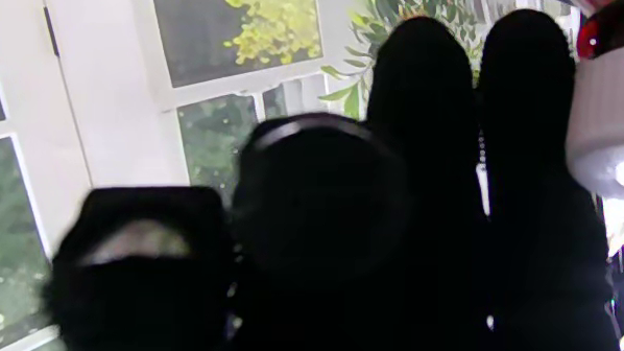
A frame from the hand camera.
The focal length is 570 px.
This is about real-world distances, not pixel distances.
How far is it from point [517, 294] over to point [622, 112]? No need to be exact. 4 cm
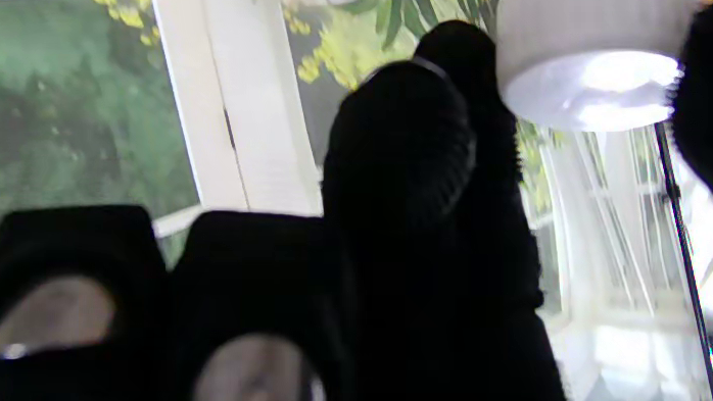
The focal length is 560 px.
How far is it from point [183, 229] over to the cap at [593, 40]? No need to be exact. 45 cm
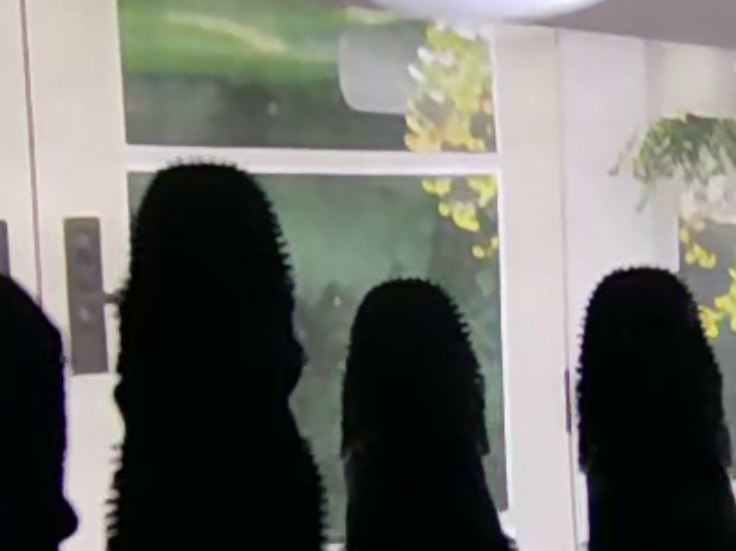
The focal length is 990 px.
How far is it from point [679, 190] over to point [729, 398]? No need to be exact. 14 cm
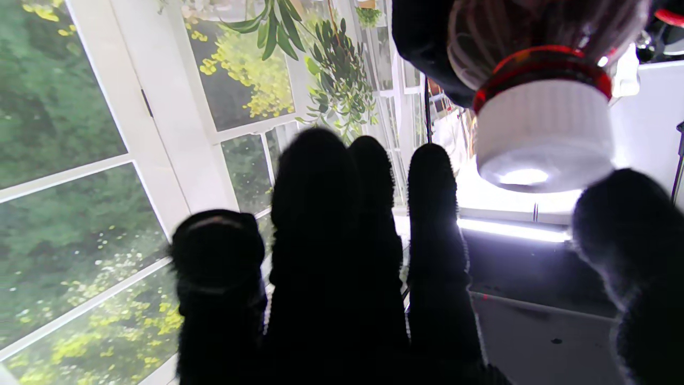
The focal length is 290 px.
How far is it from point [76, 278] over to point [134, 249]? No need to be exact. 7 cm
